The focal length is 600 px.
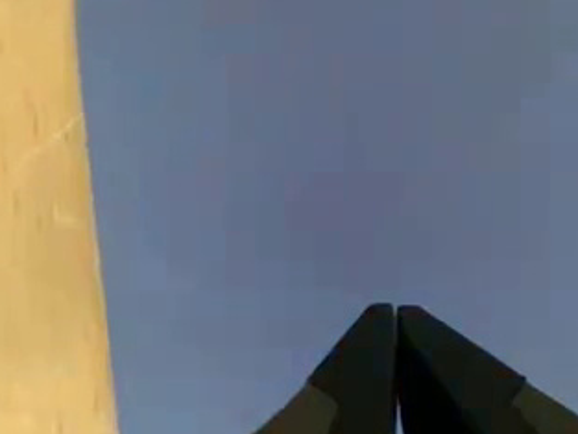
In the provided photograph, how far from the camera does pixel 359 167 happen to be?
12.5cm

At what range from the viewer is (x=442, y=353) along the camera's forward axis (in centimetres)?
8.1

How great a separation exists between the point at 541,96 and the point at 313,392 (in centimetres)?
8.5

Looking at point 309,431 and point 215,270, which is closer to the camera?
point 309,431

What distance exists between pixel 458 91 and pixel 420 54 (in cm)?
1.1

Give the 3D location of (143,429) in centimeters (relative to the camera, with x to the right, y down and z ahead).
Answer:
(-3.2, 4.7, 13.5)

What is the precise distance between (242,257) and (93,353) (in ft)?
0.127

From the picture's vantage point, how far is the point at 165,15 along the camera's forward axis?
0.396 feet

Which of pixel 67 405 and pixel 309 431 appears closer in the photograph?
pixel 309 431

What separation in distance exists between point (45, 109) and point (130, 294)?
0.134ft

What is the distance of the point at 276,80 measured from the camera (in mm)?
122

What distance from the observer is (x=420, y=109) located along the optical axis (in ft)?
0.403

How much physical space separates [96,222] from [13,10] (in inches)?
1.71

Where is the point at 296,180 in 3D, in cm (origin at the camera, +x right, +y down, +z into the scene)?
(0.2, -0.8, 12.5)

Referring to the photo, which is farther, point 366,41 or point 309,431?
point 366,41

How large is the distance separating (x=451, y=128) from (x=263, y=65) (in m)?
0.041

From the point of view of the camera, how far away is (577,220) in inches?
4.96

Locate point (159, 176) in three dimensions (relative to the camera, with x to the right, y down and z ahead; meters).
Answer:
(-0.026, -0.008, 0.126)

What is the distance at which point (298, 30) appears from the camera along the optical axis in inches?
4.74

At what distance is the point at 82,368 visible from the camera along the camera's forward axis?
0.435 feet

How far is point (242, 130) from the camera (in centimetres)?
12.4
